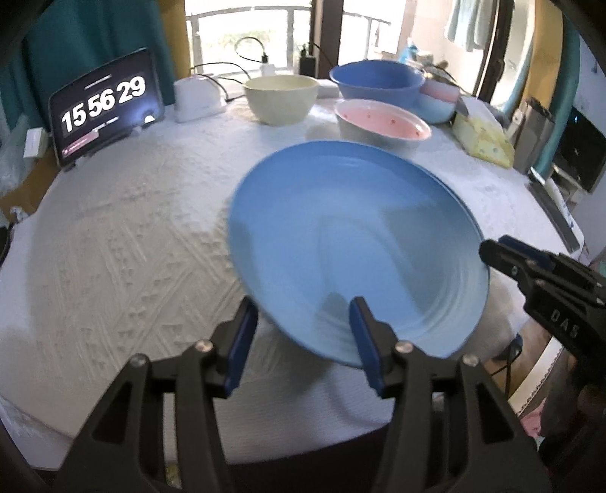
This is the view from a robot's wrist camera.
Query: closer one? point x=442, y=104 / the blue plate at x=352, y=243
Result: That's the blue plate at x=352, y=243.
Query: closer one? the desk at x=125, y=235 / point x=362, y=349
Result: That's point x=362, y=349.
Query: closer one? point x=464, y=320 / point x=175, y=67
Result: That's point x=464, y=320.
